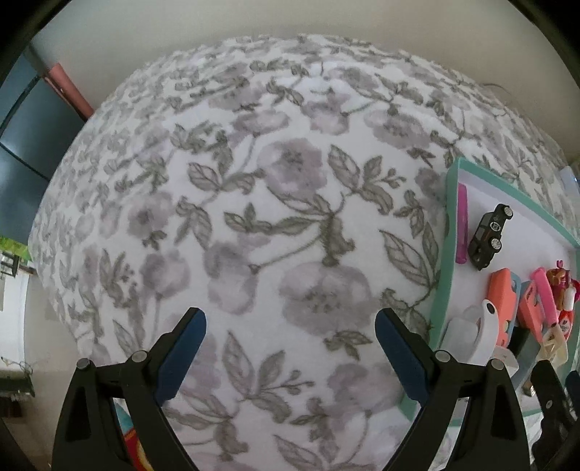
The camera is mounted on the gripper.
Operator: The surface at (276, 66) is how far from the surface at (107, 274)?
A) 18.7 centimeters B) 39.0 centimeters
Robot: B
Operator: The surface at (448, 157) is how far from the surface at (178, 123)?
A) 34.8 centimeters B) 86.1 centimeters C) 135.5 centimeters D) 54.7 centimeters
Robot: A
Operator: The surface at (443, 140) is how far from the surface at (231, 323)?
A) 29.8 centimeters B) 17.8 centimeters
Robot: A
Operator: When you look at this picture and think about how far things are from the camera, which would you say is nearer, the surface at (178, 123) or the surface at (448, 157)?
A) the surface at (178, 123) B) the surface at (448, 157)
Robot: B
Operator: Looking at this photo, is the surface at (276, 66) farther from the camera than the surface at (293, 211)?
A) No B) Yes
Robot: B
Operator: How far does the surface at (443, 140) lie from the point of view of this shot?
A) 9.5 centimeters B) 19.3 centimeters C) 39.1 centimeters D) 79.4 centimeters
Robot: B
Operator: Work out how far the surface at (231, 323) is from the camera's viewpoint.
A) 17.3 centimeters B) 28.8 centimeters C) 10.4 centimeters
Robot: A
